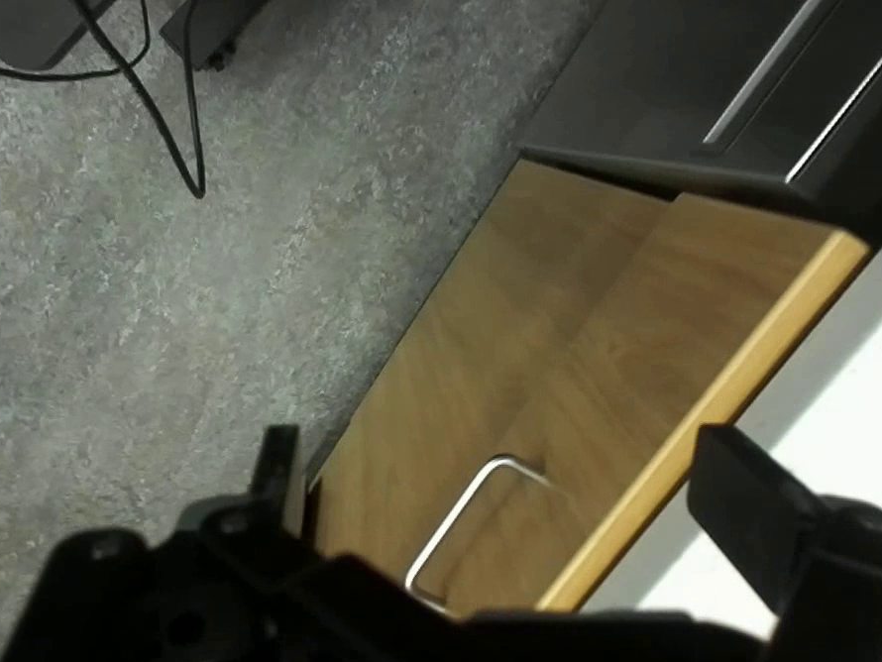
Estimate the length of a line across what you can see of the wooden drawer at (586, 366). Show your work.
True size ≈ 28.4 cm
Edge pixels: (437, 594), (699, 197)
Apparent size = sqrt((699 - 437)^2 + (594 - 197)^2) = 476 px
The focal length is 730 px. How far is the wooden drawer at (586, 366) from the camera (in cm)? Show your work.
Depth = focal length * true size / apparent size = 730 * 28.4 / 476 = 43.6 cm
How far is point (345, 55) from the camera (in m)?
1.07
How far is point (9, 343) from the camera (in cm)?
123.2
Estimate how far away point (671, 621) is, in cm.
9.6
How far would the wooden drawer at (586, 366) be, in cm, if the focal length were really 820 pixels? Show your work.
Depth = focal length * true size / apparent size = 820 * 28.4 / 476 = 48.9 cm
